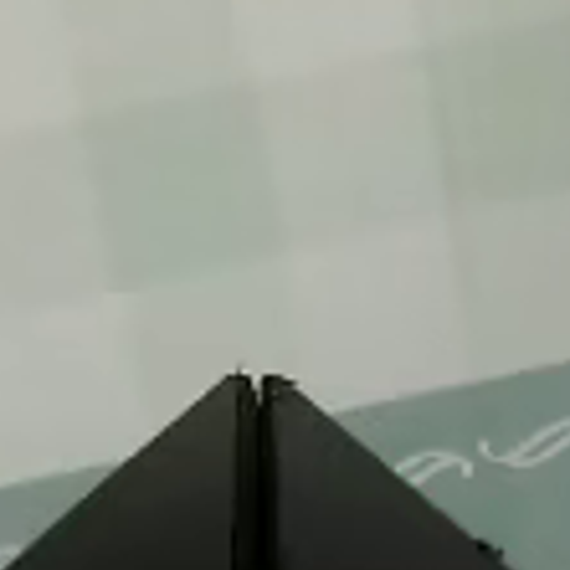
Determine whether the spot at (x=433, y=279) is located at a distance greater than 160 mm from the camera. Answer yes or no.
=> Yes
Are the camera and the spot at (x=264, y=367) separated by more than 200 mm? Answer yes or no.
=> Yes
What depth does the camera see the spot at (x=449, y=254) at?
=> Around 289 mm.
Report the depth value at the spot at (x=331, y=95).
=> 277 mm, roughly.
